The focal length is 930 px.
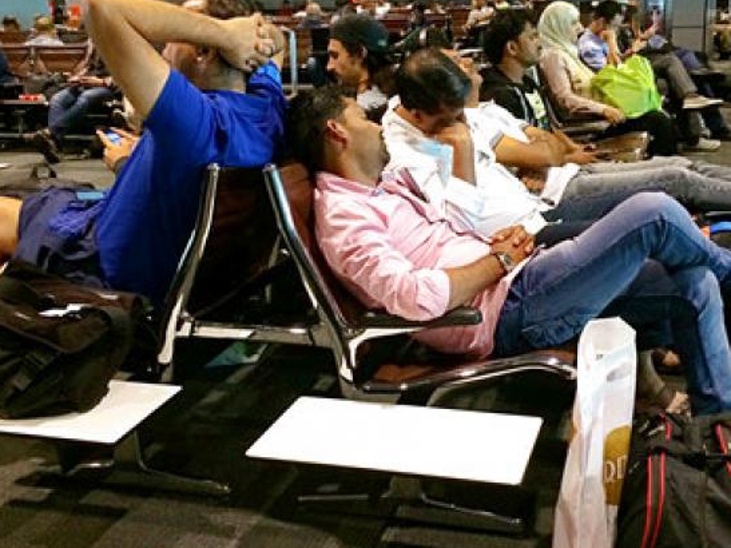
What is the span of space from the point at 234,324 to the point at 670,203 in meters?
1.14

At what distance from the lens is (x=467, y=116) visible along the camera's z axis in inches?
126

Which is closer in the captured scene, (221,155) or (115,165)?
(221,155)

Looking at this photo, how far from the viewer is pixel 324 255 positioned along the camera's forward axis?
227cm

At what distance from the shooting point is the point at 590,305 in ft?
7.30

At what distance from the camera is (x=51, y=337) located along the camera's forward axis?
81.6 inches

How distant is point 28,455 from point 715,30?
48.5ft

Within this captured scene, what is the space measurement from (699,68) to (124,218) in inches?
260

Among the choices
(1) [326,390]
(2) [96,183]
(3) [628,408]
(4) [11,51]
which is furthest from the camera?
(4) [11,51]

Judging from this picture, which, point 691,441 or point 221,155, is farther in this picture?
point 221,155

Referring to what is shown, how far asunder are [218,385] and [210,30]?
1.30 meters

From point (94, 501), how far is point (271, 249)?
2.79ft

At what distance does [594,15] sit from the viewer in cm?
694

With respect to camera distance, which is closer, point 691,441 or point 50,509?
point 691,441

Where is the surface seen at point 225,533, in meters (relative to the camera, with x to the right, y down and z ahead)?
(-0.33, 0.62, 2.24)

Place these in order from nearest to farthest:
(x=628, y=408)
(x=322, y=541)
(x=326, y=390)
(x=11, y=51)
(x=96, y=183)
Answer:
(x=628, y=408), (x=322, y=541), (x=326, y=390), (x=96, y=183), (x=11, y=51)

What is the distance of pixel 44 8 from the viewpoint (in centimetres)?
2088

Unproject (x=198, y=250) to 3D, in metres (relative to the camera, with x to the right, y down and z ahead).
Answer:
(-0.40, -0.06, 2.29)

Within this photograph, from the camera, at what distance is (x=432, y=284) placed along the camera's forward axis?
2104 mm

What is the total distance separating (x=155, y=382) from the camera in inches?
98.0

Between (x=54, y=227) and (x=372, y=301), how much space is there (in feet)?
2.83

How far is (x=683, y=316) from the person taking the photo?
230cm

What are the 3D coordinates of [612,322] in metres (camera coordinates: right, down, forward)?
(0.49, 0.10, 1.83)
